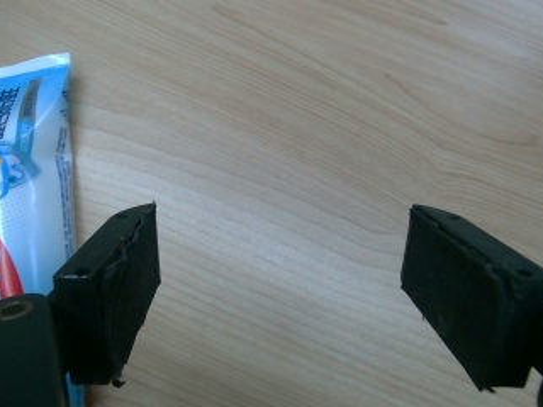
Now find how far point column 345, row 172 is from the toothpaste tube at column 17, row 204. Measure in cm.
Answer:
16.2 centimetres.
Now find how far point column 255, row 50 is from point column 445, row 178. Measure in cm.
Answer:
13.5 centimetres.
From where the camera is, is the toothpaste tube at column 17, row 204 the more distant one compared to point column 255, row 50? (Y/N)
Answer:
N.
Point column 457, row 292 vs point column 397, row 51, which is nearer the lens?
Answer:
Point column 457, row 292.
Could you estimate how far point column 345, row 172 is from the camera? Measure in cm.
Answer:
20.8 centimetres.
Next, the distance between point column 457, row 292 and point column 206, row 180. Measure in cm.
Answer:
14.2 centimetres.
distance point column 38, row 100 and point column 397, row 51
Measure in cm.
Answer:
21.0 centimetres.
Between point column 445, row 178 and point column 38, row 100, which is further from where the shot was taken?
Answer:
Point column 445, row 178.
